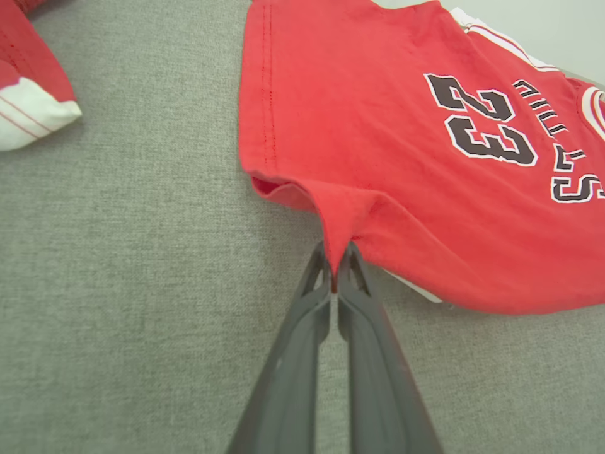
What's the distance to the red cloth at (x=369, y=157) from the camera position?

~17.3 centimetres

Tell me how far into the scene point (x=227, y=362) sits, measured from the camera.

~11.9 centimetres

Is point (x=401, y=90) farther from the camera than point (x=46, y=431)?

yes

Need depth of point (x=507, y=346) from the camera.

~15.2 centimetres

What's the camera depth reading for point (x=157, y=362)?

~11.4 centimetres

Is point (x=231, y=214) in excess of 30 centimetres from the lens?

no

Say the depth of point (x=498, y=224).

~17.7 centimetres

